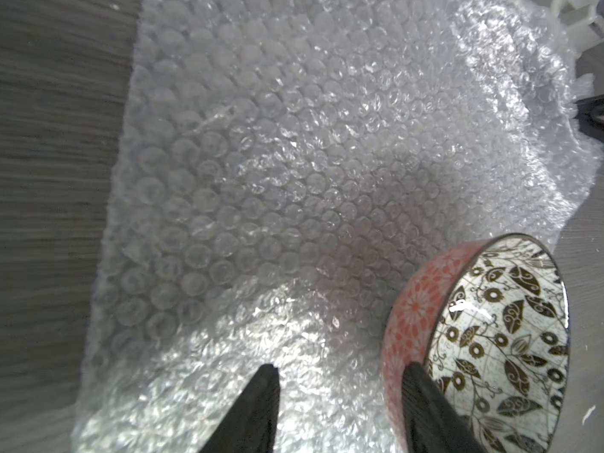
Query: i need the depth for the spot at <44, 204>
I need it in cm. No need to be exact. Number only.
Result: 10
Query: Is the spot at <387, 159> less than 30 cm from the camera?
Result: Yes.
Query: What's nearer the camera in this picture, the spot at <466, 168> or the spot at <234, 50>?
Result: spot at <234, 50>
